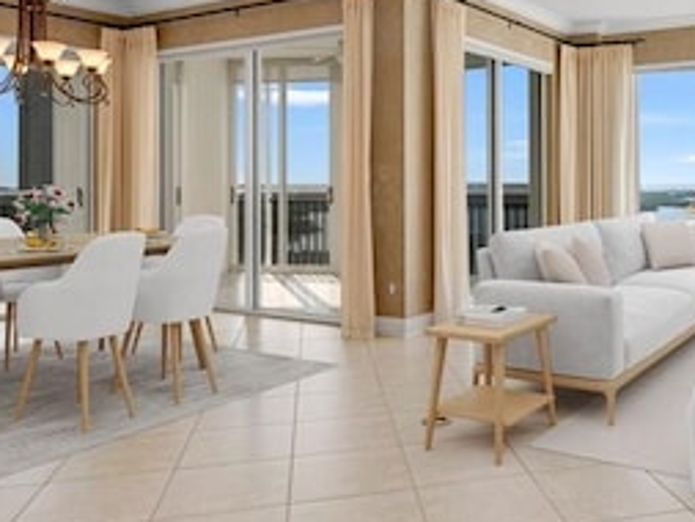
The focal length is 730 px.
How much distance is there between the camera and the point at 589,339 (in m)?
3.39

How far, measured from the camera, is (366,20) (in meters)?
5.32

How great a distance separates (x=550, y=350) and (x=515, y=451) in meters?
0.62

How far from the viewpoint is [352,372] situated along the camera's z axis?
4.59m

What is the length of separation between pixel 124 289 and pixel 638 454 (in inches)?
99.8

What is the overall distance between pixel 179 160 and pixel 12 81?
7.21 ft

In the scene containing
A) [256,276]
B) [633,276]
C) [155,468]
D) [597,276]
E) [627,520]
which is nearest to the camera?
[627,520]

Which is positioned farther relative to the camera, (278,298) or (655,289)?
(278,298)

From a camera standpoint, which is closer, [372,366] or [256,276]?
[372,366]

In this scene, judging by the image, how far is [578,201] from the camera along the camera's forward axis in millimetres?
7376

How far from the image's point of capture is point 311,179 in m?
6.59

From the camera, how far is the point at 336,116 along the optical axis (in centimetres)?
660

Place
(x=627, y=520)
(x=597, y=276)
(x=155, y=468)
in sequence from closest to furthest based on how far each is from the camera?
(x=627, y=520) < (x=155, y=468) < (x=597, y=276)

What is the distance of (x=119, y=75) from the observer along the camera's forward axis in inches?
279

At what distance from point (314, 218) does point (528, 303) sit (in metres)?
3.68

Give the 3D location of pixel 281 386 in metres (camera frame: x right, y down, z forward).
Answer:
(-0.31, 0.69, 4.39)

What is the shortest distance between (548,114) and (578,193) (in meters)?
0.90

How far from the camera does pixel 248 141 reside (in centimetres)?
640

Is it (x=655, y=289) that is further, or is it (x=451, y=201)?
(x=451, y=201)

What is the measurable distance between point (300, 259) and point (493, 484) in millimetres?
4520

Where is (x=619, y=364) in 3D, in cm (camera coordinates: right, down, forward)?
(131, 50, 337)

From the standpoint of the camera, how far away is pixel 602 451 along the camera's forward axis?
3023 millimetres

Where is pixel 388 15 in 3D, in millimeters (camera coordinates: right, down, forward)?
(326, -1806, 5299)
